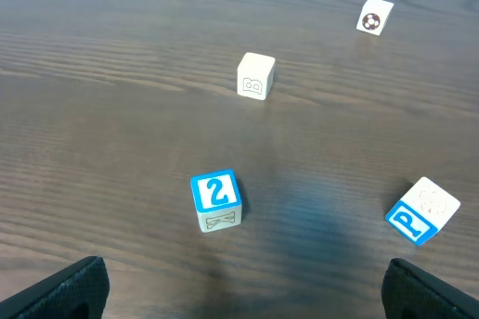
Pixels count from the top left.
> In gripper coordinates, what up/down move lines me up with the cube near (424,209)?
Down by 4.0 cm
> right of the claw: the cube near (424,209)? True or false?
True
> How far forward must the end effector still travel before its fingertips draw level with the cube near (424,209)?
9.7 cm
